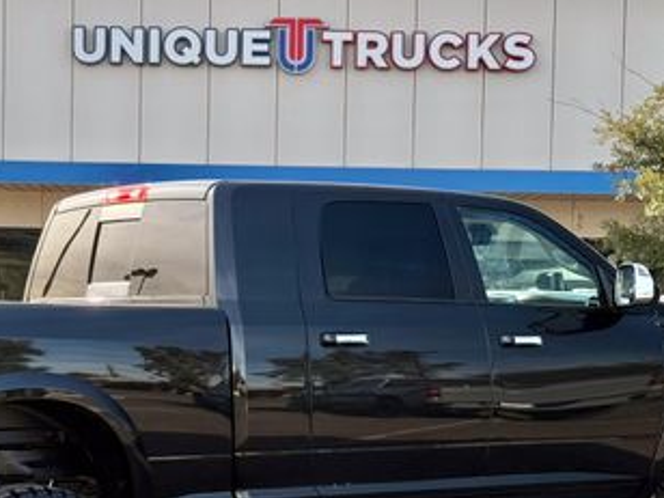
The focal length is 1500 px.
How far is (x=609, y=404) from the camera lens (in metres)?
6.98

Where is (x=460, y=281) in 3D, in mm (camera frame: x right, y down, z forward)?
(567, 145, 6704)

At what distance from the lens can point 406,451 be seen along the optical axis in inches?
251

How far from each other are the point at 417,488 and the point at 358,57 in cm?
2437

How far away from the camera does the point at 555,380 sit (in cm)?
681

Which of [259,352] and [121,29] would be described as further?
[121,29]

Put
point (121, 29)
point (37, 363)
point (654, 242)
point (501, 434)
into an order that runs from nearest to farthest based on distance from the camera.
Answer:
1. point (37, 363)
2. point (501, 434)
3. point (654, 242)
4. point (121, 29)

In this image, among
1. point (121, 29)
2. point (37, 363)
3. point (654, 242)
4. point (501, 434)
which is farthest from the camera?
point (121, 29)

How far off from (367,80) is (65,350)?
2524 cm

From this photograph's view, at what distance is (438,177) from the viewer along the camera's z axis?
29.7m

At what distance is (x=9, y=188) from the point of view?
1230 inches

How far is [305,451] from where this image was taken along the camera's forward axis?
6093 mm

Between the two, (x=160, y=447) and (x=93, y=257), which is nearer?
(x=160, y=447)

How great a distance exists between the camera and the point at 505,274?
6.92 meters

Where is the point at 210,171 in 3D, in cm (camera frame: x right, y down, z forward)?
(-243, -154, 2989)

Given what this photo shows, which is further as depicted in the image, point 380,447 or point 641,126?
point 641,126

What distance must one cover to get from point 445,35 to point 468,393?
80.2 ft

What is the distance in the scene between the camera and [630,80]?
3069cm

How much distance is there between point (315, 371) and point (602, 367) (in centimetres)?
156

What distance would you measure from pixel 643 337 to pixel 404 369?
4.59ft

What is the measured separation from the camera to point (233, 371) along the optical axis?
592 cm

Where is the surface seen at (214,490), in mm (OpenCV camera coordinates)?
(-466, 960, 5913)

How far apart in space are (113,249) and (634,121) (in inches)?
668
